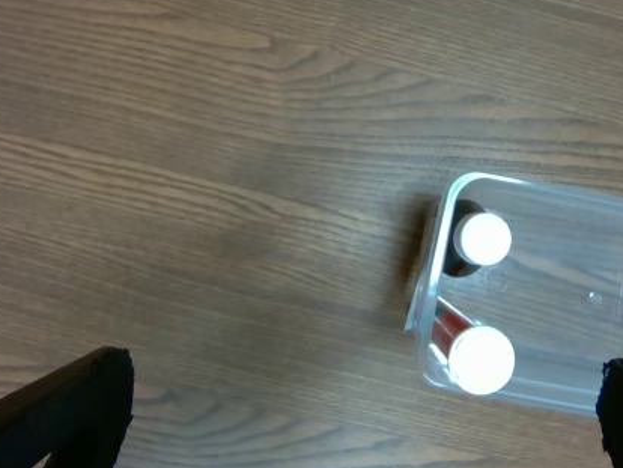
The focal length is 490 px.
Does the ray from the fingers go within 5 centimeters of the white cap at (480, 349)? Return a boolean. false
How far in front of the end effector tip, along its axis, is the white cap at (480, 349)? 11.8 centimeters
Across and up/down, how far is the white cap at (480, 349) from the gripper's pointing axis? right 5.9 centimeters, down 10.3 centimeters
